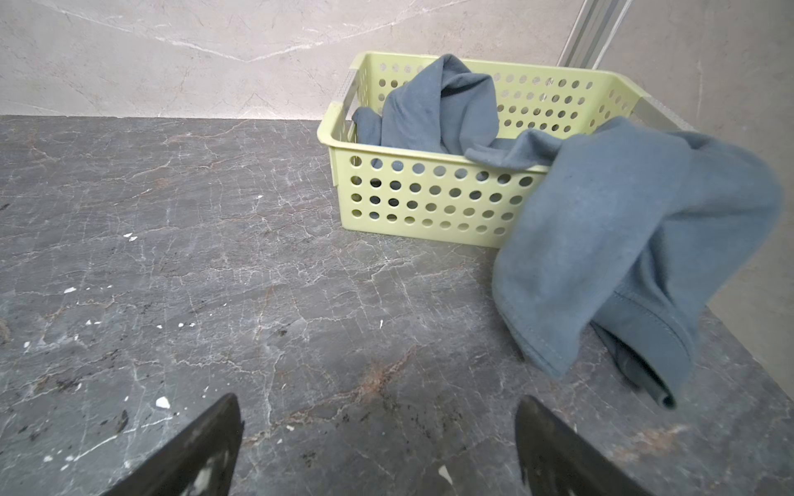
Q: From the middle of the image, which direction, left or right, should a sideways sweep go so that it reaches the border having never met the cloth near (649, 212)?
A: Left.
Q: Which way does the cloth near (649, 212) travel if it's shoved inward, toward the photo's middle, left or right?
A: Left.
